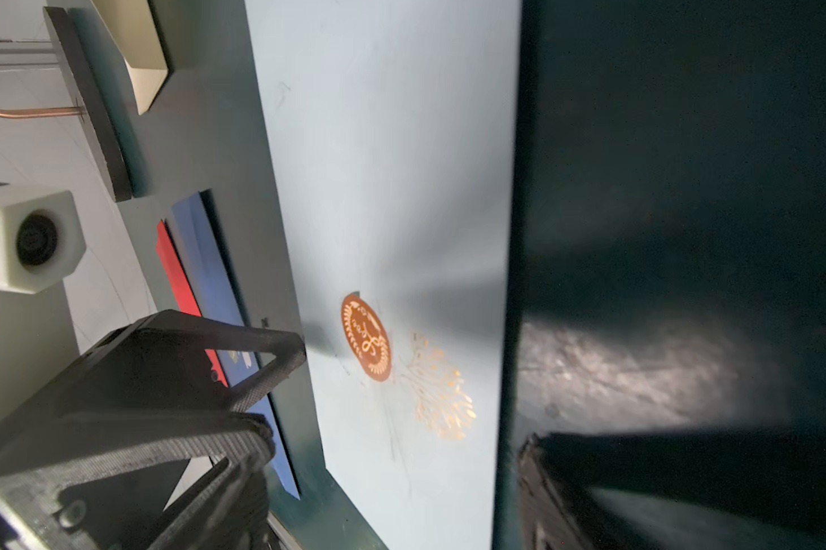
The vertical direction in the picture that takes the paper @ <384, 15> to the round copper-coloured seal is down.
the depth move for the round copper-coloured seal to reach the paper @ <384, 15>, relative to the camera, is closer
